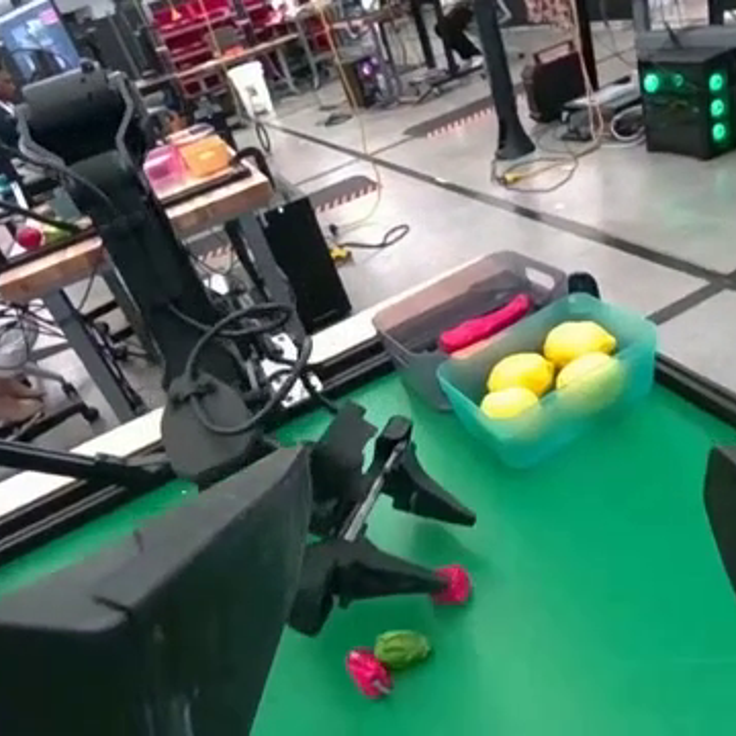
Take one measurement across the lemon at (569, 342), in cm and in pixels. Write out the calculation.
Physical size: about 6.5 cm
Edge pixels: (545, 349), (608, 332)
Size in pixels = sqrt((608 - 545)^2 + (349 - 332)^2) = 65 px
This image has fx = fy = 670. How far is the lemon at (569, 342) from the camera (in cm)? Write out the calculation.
Distance from the camera = focal length * physical size / size in pixels = 670 * 6.5 / 65 = 67.0 cm
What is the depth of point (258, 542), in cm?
8.3
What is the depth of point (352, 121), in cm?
593.2
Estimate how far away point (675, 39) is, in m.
3.608
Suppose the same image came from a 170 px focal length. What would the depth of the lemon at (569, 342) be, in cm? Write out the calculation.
Distance from the camera = focal length * physical size / size in pixels = 170 * 6.5 / 65 = 17.0 cm
